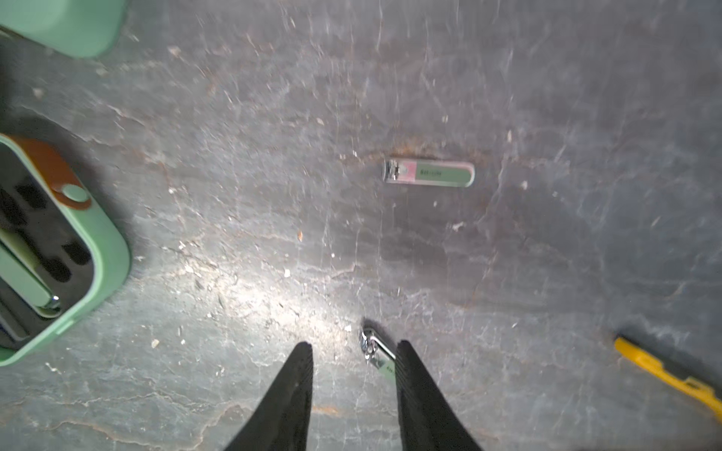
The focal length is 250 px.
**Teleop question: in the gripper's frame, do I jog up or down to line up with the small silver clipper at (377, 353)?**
down

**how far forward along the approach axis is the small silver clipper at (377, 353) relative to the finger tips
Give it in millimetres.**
53

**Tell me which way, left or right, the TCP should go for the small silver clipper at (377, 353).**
right

